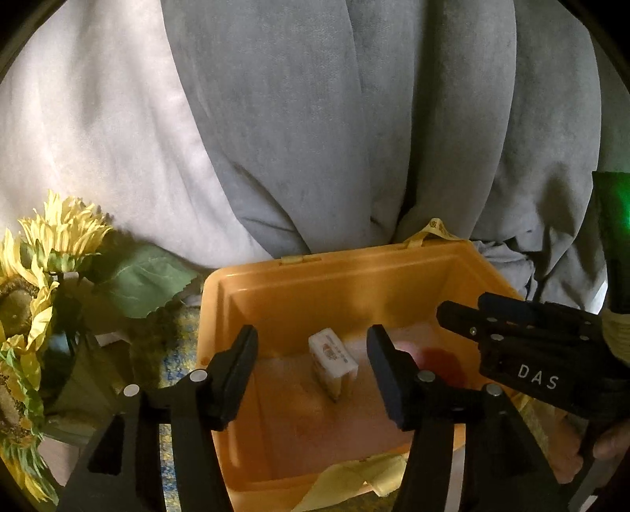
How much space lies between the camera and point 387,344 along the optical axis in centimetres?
9.6

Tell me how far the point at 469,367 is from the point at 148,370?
0.397m

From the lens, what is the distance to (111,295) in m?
0.146

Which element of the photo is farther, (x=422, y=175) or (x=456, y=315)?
(x=422, y=175)

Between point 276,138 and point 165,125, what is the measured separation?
0.128 meters

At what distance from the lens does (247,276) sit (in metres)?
0.208

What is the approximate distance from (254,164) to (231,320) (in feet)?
0.433

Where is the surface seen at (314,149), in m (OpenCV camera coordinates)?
(0.002, -0.089, 0.169)

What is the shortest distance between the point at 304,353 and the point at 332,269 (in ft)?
0.417

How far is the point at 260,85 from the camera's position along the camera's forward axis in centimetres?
13.1

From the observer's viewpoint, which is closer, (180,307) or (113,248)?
(113,248)

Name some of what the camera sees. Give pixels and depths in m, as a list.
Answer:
- orange plastic bin (335,268): 0.225 m
- small white packet (333,357): 0.205 m

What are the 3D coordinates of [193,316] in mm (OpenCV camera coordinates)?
(-155, 64, 286)

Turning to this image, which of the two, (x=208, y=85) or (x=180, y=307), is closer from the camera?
(x=208, y=85)

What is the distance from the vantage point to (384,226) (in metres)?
0.256

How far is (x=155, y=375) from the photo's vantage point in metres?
0.237

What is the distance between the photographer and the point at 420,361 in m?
0.265

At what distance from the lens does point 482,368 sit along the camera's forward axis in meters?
0.087
